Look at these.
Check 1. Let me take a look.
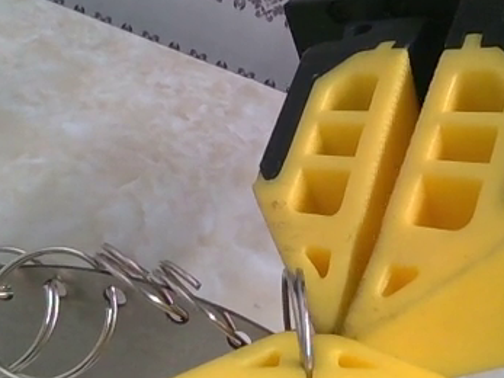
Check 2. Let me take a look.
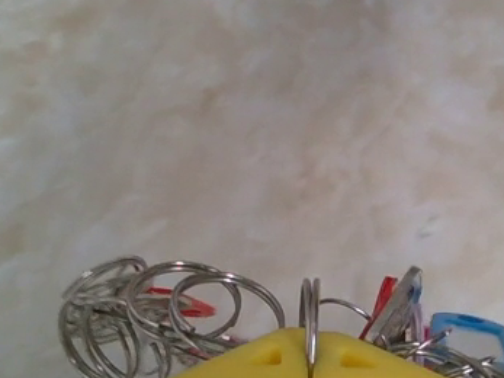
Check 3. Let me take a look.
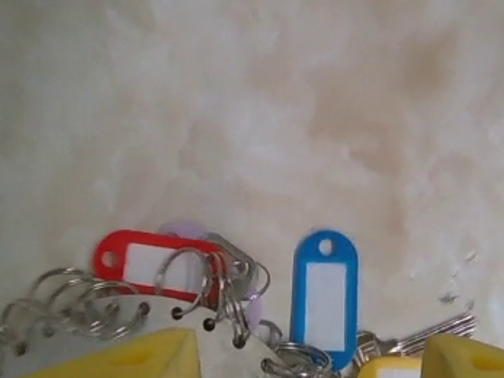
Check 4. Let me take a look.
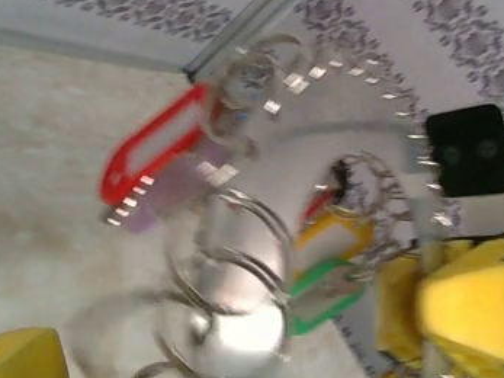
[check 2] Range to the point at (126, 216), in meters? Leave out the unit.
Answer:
0.336
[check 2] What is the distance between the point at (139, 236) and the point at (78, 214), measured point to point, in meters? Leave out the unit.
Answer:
0.044
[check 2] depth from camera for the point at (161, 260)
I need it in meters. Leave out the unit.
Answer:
0.319
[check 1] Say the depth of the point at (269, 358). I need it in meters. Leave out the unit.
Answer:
0.084
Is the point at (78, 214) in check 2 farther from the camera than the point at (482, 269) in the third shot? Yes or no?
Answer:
yes
